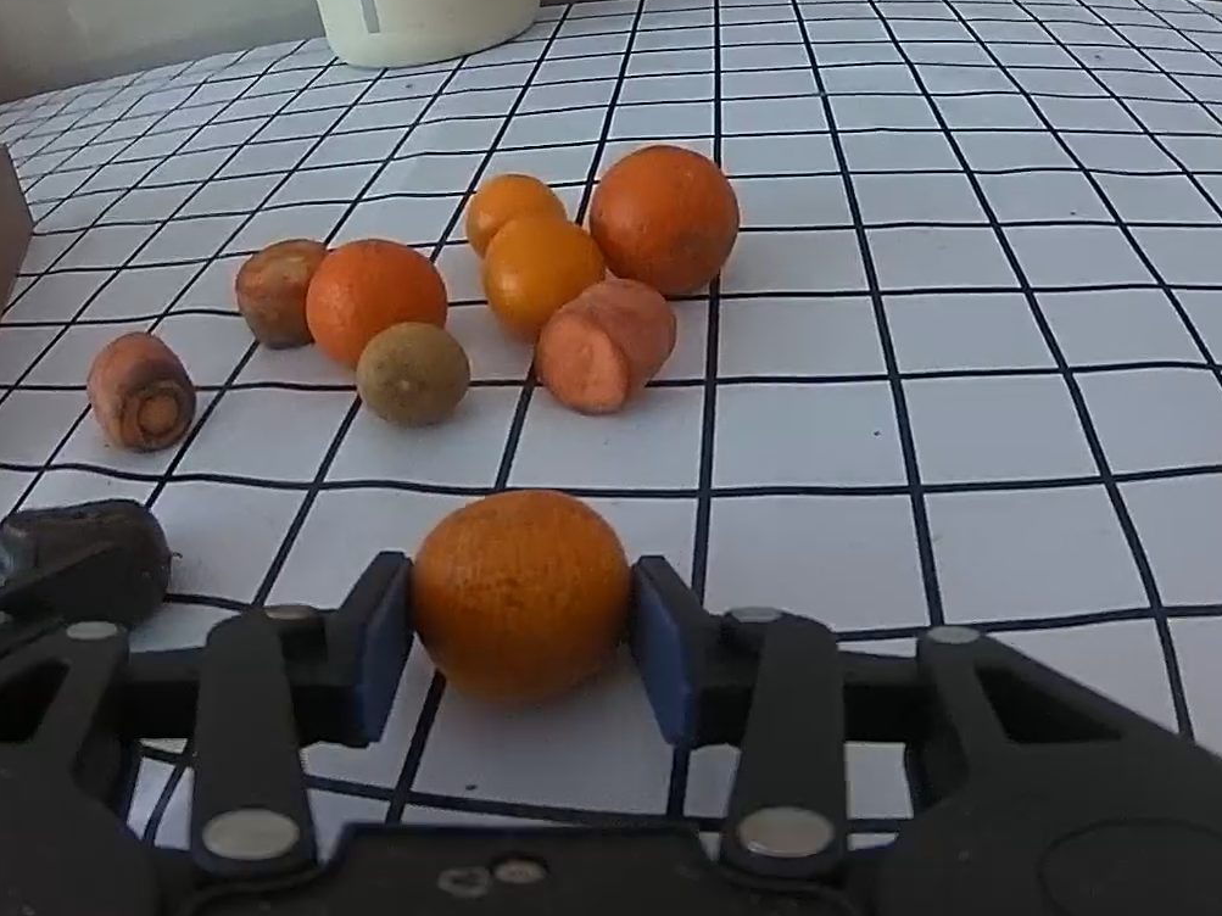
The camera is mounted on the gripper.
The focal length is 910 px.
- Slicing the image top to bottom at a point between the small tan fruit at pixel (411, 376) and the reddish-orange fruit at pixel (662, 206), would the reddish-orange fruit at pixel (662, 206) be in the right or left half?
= right
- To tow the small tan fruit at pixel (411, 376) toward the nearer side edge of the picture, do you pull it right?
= no
